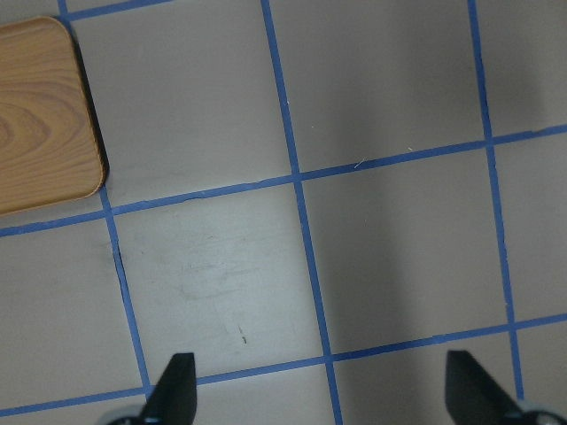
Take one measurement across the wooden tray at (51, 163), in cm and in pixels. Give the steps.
Actual size ≈ 22.1 cm
Edges: (52, 19), (52, 203)
Size in pixels = 203 - 19 = 184 px
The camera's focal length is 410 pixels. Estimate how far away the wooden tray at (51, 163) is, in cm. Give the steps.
Depth = focal length · actual size / size in pixels = 410 · 22.1 / 184 = 49.2 cm
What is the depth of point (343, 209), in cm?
51.2
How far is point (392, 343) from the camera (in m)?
0.53
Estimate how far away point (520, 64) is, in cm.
49.3
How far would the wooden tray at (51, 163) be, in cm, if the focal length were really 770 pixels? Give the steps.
Depth = focal length · actual size / size in pixels = 770 · 22.1 / 184 = 92.5 cm
